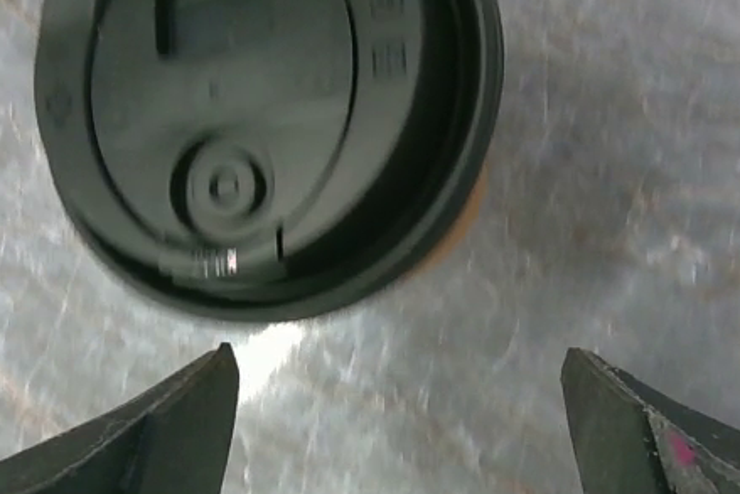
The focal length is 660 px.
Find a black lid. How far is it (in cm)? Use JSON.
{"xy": [270, 48], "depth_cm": 10.3}
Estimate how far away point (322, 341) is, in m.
0.210
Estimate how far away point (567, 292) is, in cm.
19.3
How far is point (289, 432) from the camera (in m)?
0.210
